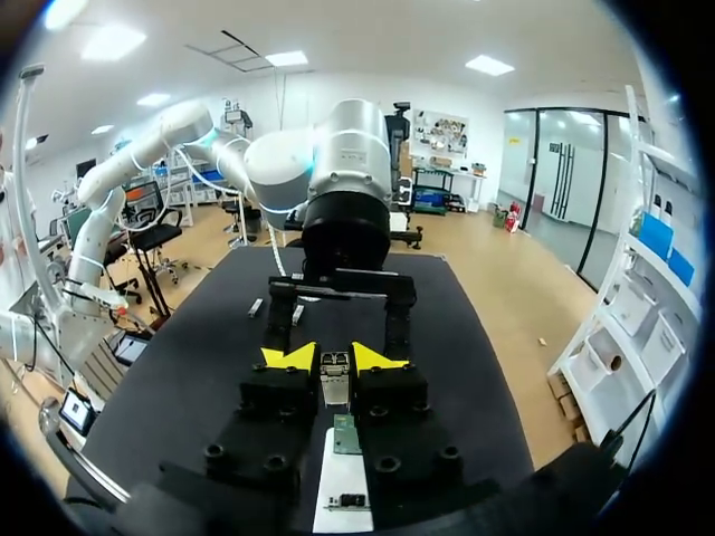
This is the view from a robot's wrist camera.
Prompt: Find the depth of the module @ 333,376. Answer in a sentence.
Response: From the lens, the module @ 333,376 is about 10.8cm away.

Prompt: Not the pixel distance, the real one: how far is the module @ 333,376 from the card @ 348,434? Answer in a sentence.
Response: Going straight from the module @ 333,376 to the card @ 348,434 covers 11.4cm.

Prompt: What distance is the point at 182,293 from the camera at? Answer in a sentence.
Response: The scene depth at the point at 182,293 is 170.5cm.

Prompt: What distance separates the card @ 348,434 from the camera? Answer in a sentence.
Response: From where the picture was taken, the card @ 348,434 is about 16.7cm away.

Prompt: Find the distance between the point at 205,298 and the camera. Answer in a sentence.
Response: In this image, the depth of the point at 205,298 is roughly 48.7cm.

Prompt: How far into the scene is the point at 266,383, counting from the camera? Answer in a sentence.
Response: The point at 266,383 lies at roughly 7.1cm from the camera.

